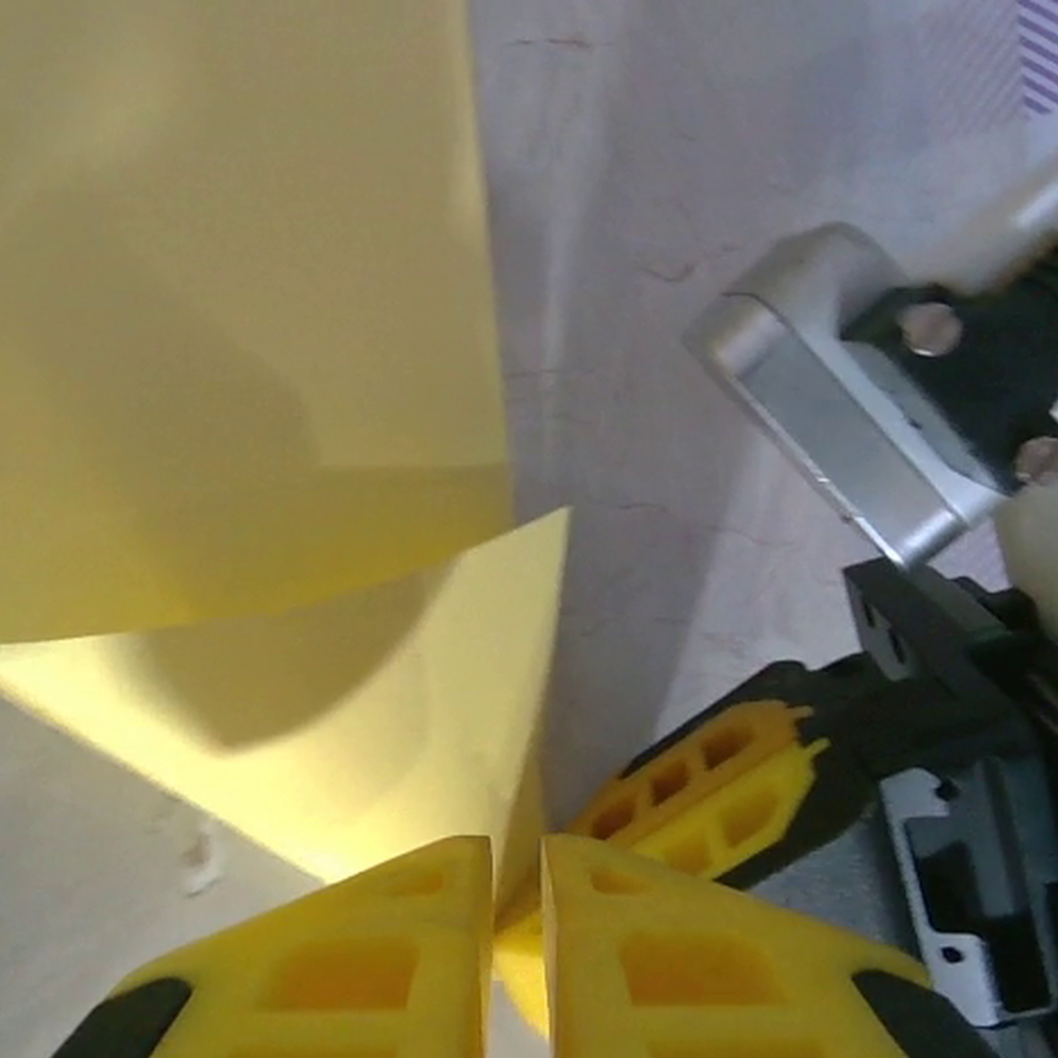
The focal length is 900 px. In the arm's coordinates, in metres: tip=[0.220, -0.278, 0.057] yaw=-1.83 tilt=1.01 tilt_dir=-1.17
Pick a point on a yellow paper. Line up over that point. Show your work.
Yellow paper: pixel (146, 273)
Where the gripper would land: (280, 834)
Error right in the image ≈ -0.023 m
Error up in the image ≈ 0.070 m
Image right, in the arm's axes = (cos(yaw), sin(yaw)) = (cos(-1.83), sin(-1.83)) = (-0.256, -0.967)
Image up, in the arm's axes = (-sin(yaw), cos(yaw)) = (0.967, -0.256)
Move = error right * image right + error up * image up = -0.023 * (-0.256, -0.967) + 0.070 * (0.967, -0.256) = (0.074, 0.004) m
New position = tip + move = (0.220, -0.278) + (0.074, 0.004) = (0.294, -0.274) m
Length of the move = sqrt(0.074^2 + 0.004^2) = 0.074 m
Lined up before the move (within 0.02 m)? 0.074 >= 0.02, so no
